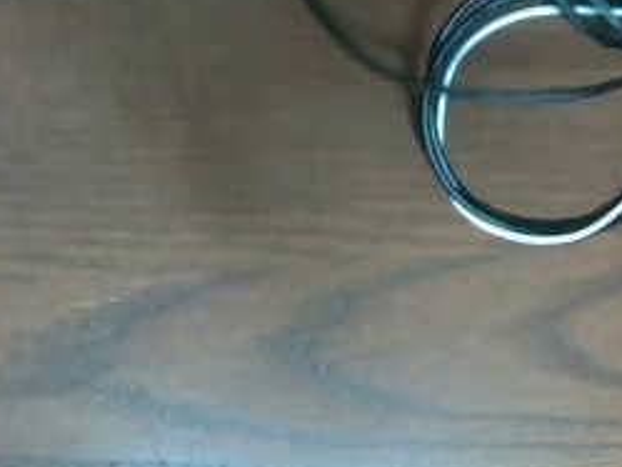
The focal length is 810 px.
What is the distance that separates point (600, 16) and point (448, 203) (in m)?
0.117

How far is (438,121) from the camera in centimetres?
36.5

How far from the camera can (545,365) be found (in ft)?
1.169

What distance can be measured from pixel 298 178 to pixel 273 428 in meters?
0.108

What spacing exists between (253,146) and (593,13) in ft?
0.558

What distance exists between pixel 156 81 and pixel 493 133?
5.79 inches

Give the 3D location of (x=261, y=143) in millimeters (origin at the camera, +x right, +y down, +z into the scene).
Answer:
(-19, -38, 361)

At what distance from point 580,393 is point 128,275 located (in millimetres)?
205

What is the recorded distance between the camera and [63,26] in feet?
1.190

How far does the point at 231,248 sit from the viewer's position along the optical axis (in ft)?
1.168

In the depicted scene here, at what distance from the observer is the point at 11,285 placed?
35.1 centimetres

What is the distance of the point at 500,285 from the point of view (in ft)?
1.179

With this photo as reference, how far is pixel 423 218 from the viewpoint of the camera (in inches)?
14.21

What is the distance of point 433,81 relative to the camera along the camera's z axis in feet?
1.200

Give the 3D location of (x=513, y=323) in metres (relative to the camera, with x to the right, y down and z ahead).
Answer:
(0.092, 0.041, 0.358)

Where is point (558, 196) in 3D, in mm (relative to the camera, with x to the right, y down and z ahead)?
(114, -18, 365)

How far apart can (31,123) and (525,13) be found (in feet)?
0.717

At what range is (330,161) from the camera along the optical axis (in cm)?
36.2
